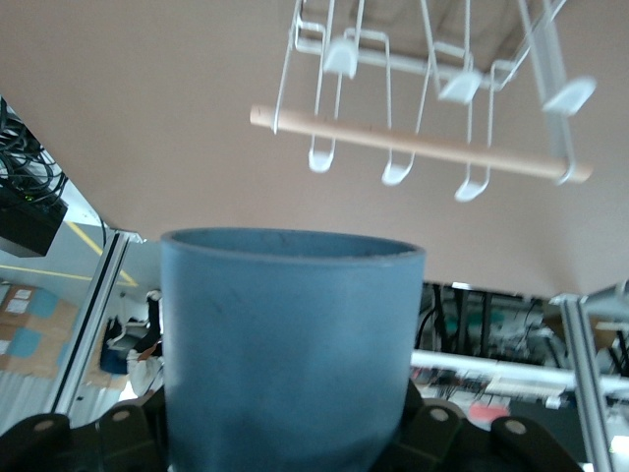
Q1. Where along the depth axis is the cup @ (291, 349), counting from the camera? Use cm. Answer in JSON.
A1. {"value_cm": 8.5}

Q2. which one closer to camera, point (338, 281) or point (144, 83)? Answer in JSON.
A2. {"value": "point (338, 281)"}

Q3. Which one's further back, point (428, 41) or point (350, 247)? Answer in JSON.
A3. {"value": "point (428, 41)"}

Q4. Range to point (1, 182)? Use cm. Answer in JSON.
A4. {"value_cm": 67.5}

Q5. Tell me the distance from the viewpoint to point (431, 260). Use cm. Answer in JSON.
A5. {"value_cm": 85.8}

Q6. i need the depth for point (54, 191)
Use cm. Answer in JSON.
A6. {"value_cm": 73.7}

